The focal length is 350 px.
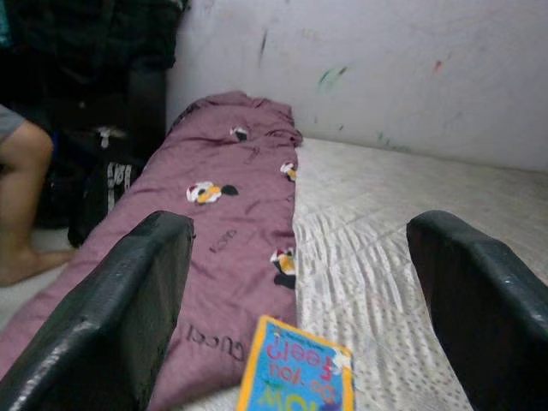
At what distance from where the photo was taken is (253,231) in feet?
2.588

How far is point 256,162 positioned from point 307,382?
75.9cm

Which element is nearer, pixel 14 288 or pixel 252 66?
pixel 14 288

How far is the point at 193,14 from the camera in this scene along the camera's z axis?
4.458 ft

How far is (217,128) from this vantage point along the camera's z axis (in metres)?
1.263

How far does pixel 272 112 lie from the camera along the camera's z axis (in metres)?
1.419

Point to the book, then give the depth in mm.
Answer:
(294, 377), 486 mm

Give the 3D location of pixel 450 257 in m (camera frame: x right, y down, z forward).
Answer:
(0.041, 0.013, 0.080)

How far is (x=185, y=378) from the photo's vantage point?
437 mm

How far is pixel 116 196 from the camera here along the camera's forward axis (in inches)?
48.63

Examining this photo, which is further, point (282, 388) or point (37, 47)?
point (37, 47)

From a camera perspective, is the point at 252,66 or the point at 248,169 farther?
the point at 252,66

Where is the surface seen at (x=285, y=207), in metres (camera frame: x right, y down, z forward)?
(0.030, 0.015, 0.922)

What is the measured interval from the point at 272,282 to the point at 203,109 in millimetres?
937

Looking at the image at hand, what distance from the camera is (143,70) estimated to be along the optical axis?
1126mm

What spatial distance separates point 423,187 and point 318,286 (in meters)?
0.725

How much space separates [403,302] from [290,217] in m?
0.330

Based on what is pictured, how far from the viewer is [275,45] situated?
1.402 meters
